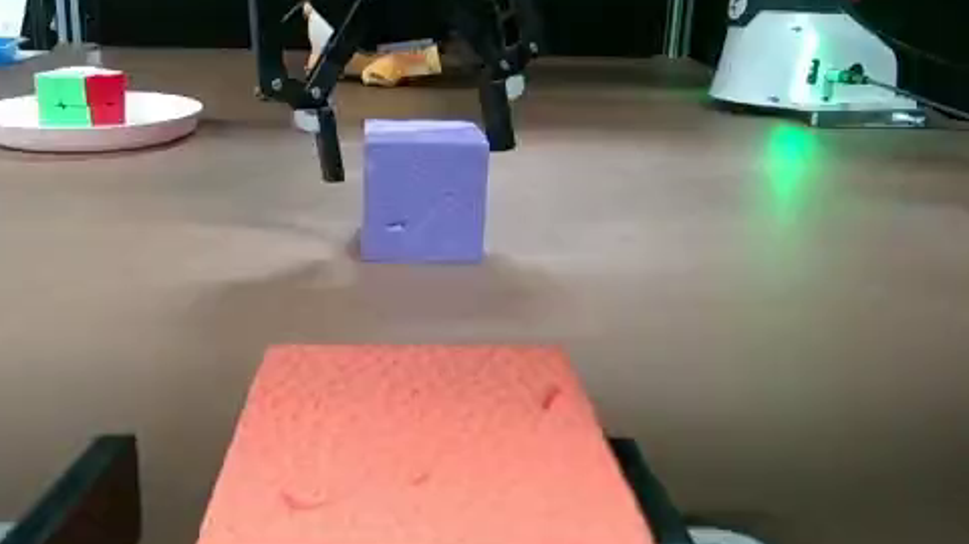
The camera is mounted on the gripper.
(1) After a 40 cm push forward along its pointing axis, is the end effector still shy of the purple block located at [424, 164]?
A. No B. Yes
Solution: A
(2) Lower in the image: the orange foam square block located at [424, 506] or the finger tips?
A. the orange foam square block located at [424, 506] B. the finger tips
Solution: A
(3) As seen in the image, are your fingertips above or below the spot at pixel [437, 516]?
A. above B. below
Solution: A
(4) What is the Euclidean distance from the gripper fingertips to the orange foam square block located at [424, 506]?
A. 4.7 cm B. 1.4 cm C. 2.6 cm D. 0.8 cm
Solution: A
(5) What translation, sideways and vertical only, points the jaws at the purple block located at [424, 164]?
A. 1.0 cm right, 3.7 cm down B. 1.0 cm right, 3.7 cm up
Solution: B
